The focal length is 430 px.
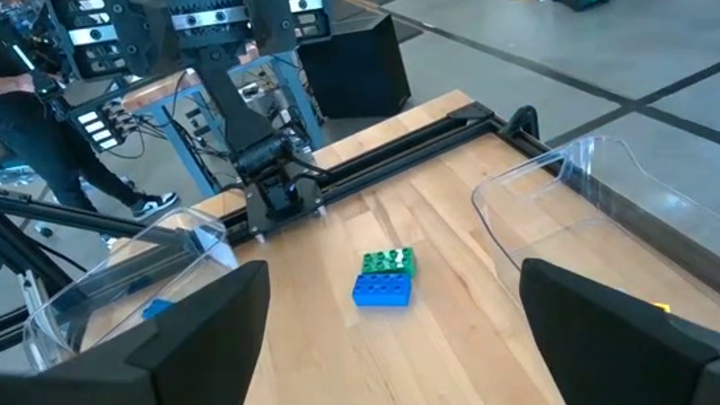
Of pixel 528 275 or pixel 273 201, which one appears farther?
pixel 273 201

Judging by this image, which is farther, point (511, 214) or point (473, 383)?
point (511, 214)

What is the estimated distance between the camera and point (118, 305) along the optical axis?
0.656 m

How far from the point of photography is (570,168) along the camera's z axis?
0.540m

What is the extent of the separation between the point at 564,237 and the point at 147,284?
0.611 metres

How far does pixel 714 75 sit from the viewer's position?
2076mm

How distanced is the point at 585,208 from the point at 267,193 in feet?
1.474

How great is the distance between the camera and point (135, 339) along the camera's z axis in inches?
2.53

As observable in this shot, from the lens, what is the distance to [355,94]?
2.702 meters

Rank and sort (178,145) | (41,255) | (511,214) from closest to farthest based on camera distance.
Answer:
(511,214) < (41,255) < (178,145)

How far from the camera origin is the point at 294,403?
1.428 ft

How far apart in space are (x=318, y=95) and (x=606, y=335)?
283.9 centimetres

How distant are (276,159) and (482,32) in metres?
3.302

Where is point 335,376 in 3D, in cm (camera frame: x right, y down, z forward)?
(-2.6, 18.4, 44.6)

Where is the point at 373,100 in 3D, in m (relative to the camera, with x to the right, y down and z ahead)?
(0.087, -0.643, 2.693)

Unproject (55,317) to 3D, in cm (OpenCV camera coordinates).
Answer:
(-42.8, 16.2, 59.2)

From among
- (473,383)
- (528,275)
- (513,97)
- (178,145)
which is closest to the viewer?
(528,275)

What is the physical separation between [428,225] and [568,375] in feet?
1.637

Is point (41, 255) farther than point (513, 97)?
No

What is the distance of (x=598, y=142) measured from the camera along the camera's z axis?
0.459m

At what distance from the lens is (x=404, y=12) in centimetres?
452.1

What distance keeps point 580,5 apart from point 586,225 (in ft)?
11.255

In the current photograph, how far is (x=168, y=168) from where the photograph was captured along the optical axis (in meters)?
2.934
